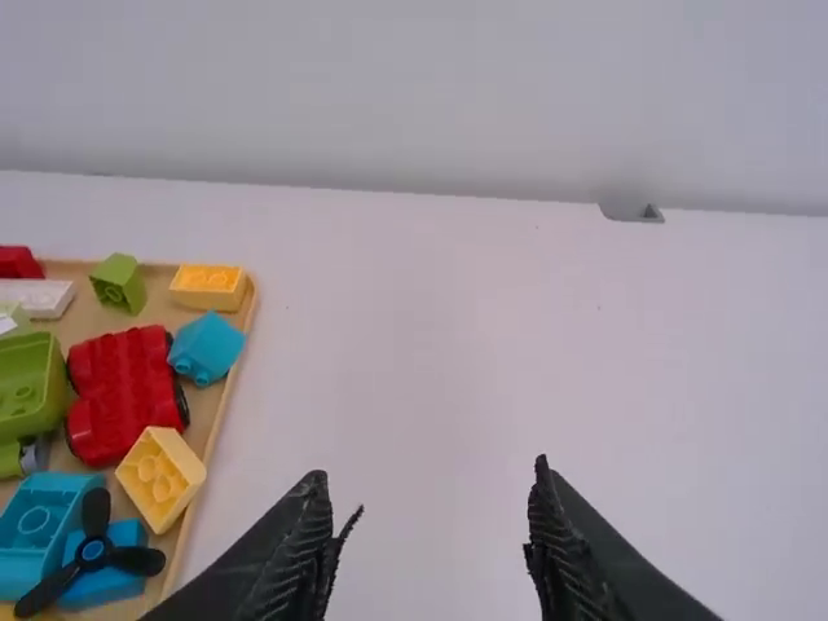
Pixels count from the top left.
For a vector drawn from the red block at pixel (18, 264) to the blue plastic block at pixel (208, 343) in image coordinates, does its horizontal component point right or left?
right
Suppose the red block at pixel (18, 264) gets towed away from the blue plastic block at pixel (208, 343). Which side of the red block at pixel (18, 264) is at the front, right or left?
left
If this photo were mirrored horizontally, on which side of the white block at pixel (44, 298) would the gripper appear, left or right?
left
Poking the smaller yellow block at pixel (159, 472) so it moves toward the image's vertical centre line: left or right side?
left
